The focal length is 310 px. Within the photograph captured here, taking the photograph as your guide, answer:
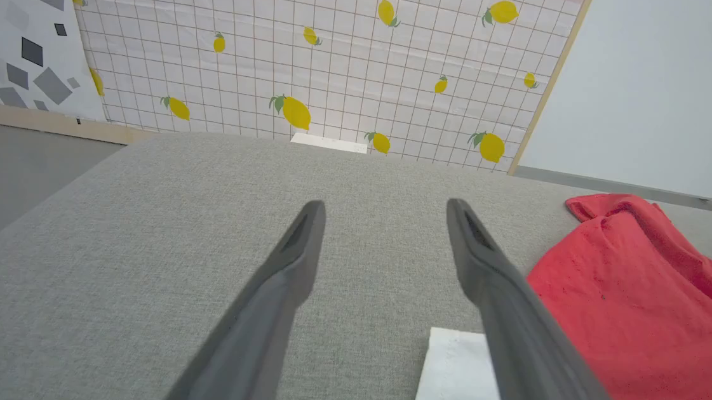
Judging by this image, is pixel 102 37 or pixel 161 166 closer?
pixel 161 166

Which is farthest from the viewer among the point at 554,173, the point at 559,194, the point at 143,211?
the point at 554,173

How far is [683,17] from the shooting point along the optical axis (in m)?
0.807

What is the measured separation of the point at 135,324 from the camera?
0.189 meters

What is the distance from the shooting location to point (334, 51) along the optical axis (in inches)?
30.97

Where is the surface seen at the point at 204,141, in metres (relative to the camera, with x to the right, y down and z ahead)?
(-0.191, -0.075, 0.397)

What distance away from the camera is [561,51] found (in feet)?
2.440

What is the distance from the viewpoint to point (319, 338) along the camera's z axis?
0.192 metres

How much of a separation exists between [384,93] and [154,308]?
0.766m

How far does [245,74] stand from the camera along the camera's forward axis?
0.838 m

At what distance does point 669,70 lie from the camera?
900mm

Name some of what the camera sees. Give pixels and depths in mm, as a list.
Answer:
- sleeve [453,377]: 175 mm
- lemon-patterned wall panel [323,60]: 802 mm

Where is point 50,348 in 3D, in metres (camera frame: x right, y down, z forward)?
(-0.169, 0.083, 0.173)

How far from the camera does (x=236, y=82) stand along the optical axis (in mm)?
853

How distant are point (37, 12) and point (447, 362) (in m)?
1.216

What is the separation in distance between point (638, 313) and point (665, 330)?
0.020 metres

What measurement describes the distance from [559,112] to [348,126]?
2.423ft

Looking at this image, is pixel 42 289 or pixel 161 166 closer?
pixel 42 289
